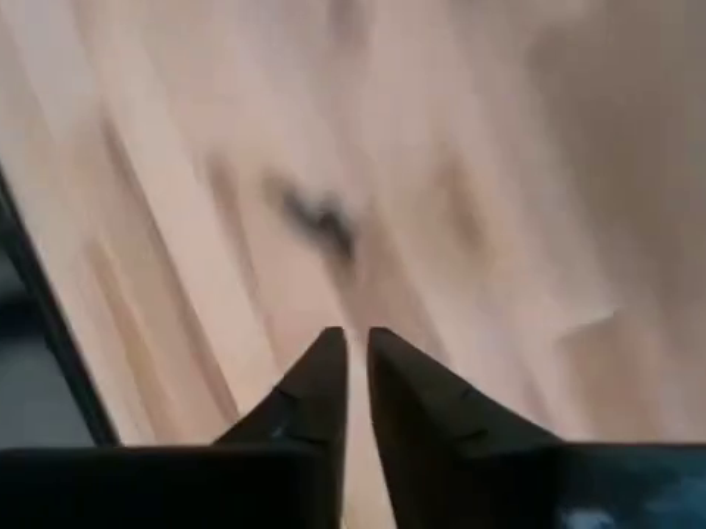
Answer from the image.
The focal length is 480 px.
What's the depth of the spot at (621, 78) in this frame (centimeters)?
24.2 cm
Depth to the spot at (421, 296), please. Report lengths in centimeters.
27.4 cm
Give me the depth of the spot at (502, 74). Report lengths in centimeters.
25.1 cm
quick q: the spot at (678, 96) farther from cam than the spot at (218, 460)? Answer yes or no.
Yes
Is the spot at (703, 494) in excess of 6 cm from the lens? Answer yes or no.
No
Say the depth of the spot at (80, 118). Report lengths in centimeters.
29.7 cm
